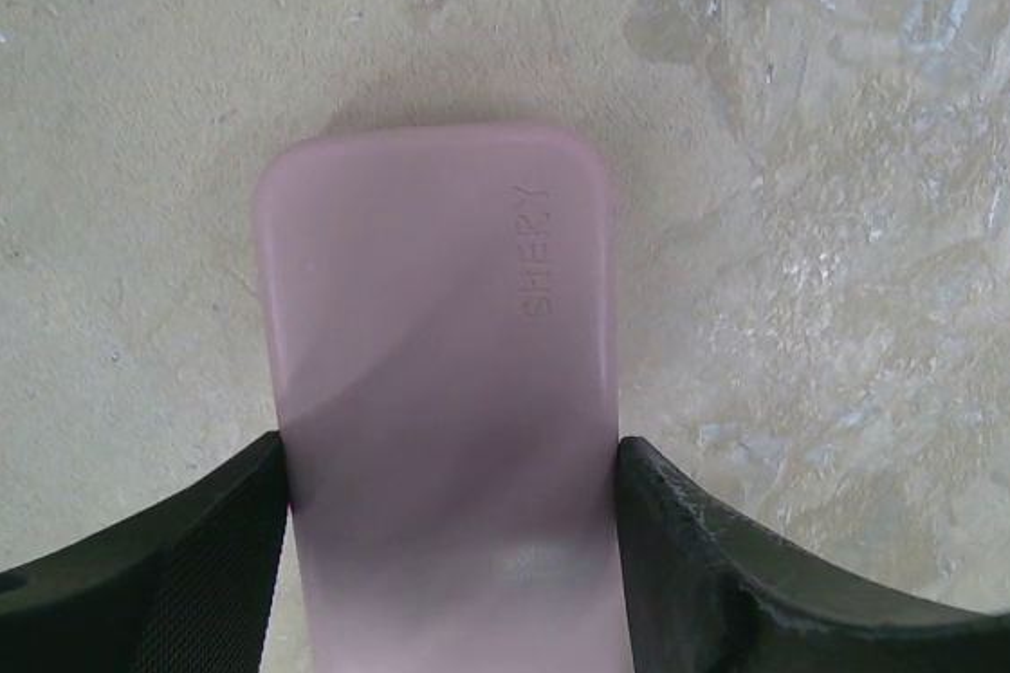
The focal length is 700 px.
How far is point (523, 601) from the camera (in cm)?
13.3
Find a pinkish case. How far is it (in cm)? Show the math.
Location: (439, 257)
Endpoints: (287, 450), (615, 440)
Span in the image = sqrt((615 - 287)^2 + (450 - 440)^2) = 328 px
Actual span ≈ 6.0 cm
Depth = focal length * actual span / span in the image = 700 * 6.0 / 328 = 12.8 cm
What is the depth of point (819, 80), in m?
0.156
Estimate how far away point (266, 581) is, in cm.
11.6
